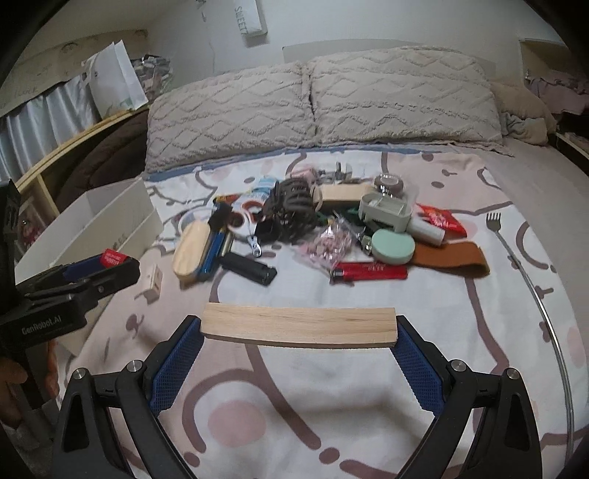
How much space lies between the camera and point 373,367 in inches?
6.04

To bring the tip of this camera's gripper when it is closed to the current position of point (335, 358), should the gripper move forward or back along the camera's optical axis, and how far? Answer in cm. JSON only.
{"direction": "forward", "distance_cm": 3.6}

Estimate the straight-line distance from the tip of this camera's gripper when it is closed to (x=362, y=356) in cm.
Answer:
7.5

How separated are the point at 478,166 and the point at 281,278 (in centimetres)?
43.2

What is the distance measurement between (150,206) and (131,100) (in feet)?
2.367

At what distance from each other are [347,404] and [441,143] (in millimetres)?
681

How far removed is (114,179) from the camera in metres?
0.584

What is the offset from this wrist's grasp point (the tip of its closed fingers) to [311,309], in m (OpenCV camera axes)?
(0.006, -0.010, -0.024)

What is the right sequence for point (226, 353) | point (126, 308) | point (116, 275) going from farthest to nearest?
point (126, 308) → point (226, 353) → point (116, 275)

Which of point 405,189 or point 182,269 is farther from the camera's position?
point 405,189

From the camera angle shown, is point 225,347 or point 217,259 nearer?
point 225,347

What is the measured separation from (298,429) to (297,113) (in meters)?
0.736

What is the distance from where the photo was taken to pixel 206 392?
0.507 ft

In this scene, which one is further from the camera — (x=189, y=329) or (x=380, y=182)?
(x=380, y=182)

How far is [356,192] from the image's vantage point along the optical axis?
0.914 ft

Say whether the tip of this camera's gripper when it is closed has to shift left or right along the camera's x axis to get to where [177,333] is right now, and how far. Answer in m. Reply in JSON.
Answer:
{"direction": "left", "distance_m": 0.054}

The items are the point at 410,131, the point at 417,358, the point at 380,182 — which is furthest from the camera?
the point at 410,131

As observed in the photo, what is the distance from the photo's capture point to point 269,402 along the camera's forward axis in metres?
0.146

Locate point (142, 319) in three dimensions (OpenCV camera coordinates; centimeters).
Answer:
(-19.0, 8.1, 22.6)

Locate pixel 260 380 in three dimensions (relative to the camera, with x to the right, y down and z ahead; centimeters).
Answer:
(-2.9, 10.1, 16.0)

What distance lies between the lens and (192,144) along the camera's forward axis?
643 millimetres

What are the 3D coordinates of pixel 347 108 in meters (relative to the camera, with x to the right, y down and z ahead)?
(0.153, -0.434, 0.565)

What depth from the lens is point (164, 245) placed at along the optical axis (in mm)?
346

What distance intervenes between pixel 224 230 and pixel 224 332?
0.732ft

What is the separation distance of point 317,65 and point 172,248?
739 mm

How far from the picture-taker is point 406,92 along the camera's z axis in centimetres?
49.7

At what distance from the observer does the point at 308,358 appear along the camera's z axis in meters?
0.170
